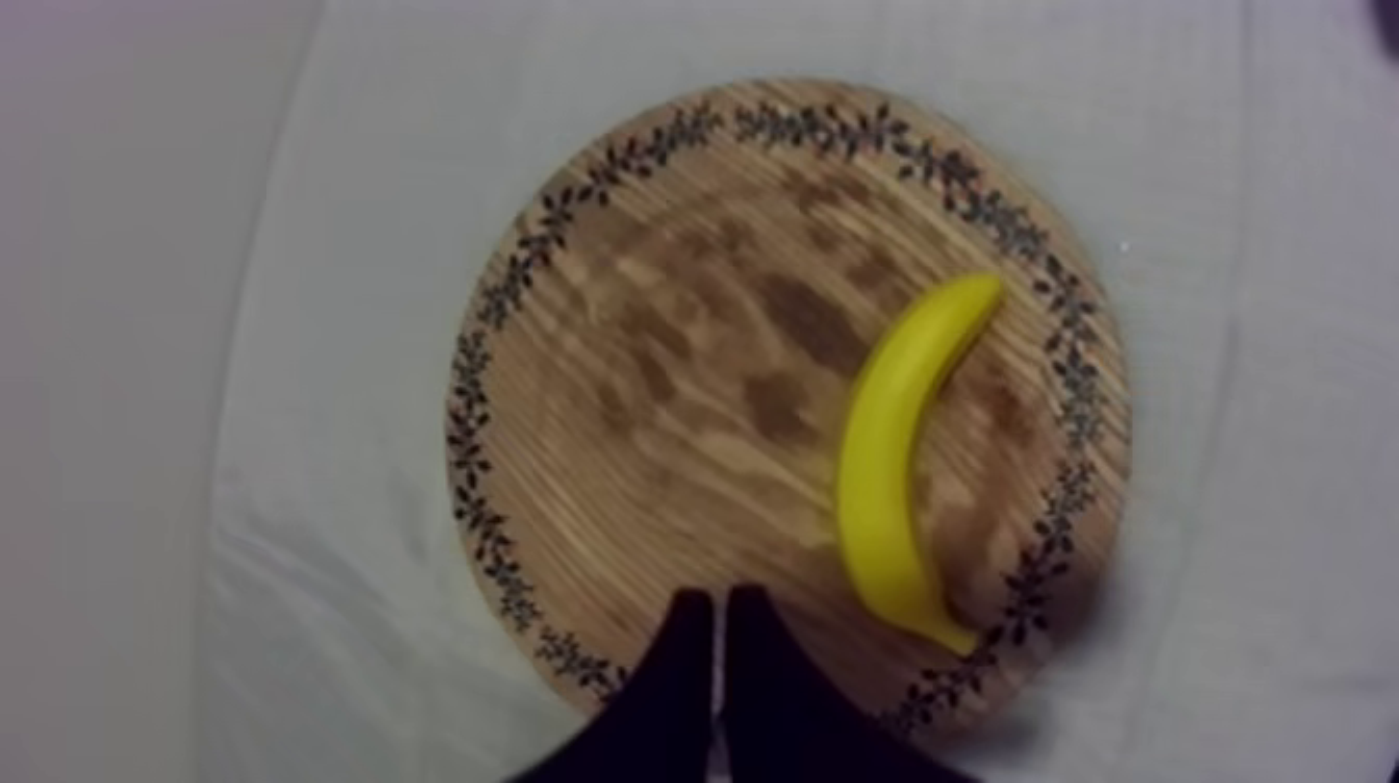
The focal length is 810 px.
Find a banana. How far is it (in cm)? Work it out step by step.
Pixel: (875, 467)
Edges: (901, 627), (925, 295)
Apparent span = sqrt((925 - 901)^2 + (627 - 295)^2) = 333 px
Actual span: about 13.2 cm
Depth = focal length * actual span / apparent span = 810 * 13.2 / 333 = 32.1 cm
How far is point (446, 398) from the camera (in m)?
0.413
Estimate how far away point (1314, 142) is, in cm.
26.4
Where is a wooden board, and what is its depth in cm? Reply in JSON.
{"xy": [623, 355], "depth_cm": 37.8}
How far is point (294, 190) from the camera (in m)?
0.463
